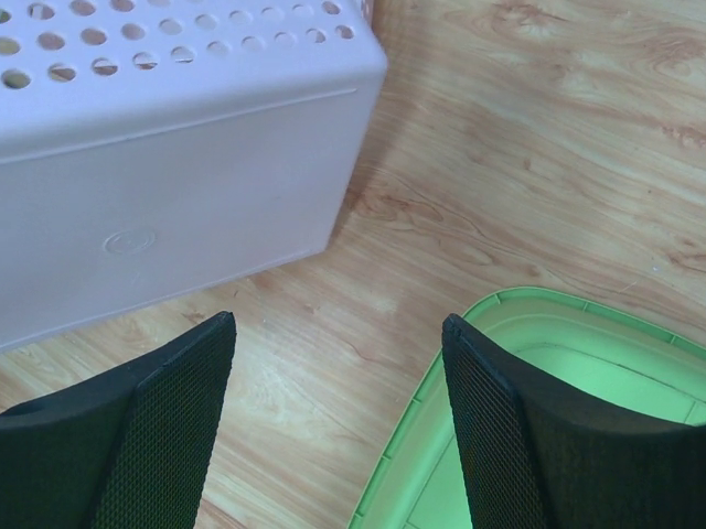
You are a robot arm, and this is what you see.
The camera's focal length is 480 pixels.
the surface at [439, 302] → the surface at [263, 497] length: 22.3 centimetres
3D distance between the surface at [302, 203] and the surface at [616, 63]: 26.5 centimetres
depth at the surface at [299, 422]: 39.9 centimetres
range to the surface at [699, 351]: 32.0 centimetres
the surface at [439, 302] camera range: 37.6 centimetres
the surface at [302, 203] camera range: 29.2 centimetres
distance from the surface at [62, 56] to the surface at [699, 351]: 39.7 centimetres
